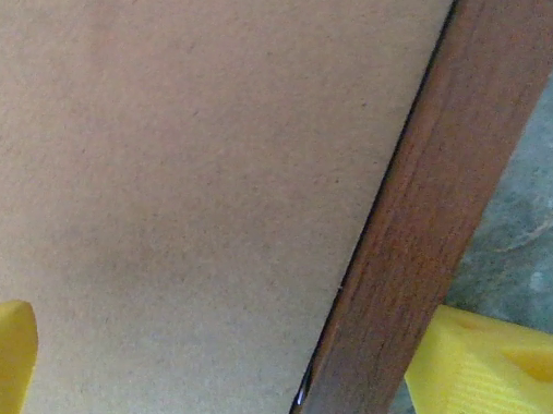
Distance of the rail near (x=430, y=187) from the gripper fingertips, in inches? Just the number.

2.0

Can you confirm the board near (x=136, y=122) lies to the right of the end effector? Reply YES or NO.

NO

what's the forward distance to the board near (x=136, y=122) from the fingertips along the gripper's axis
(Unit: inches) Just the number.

1.0

